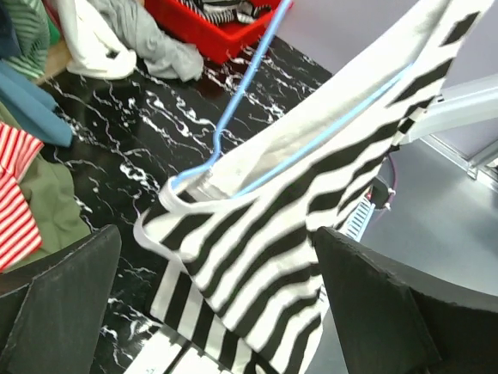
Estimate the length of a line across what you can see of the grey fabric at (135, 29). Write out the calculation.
True size ≈ 7.3 cm
Opposite edges: (124, 44), (148, 13)
Size in the image = sqrt((148 - 124)^2 + (44 - 13)^2) = 39 px
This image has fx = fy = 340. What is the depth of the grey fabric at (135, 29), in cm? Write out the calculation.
Distance from the camera = focal length * true size / size in the image = 340 * 7.3 / 39 = 63.6 cm
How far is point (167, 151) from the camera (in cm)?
55.5
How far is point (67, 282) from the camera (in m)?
0.096
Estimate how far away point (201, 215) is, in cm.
23.7
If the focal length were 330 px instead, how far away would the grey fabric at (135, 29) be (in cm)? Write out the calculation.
Distance from the camera = focal length * true size / size in the image = 330 * 7.3 / 39 = 61.8 cm
